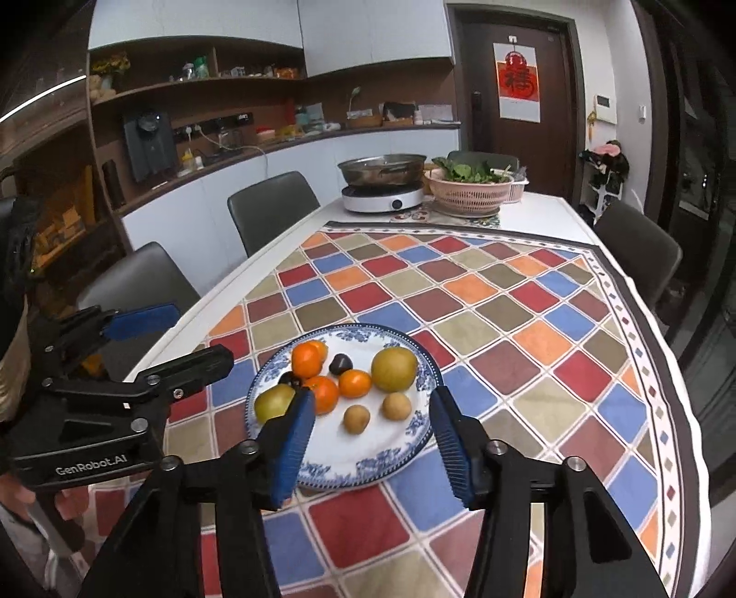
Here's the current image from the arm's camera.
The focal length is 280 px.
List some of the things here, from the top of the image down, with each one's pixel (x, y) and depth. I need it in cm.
dark gray chair: [474, 159]; 110.2 cm
stainless steel pan: [389, 169]; 64.2 cm
green leafy vegetable: [482, 173]; 70.2 cm
pink plastic basket: [469, 199]; 62.5 cm
white induction cooker: [359, 199]; 73.1 cm
dark gray chair: [261, 212]; 84.3 cm
brown longan: [396, 406]; 25.9 cm
brown longan: [356, 418]; 25.2 cm
blue and white plate: [334, 458]; 23.8 cm

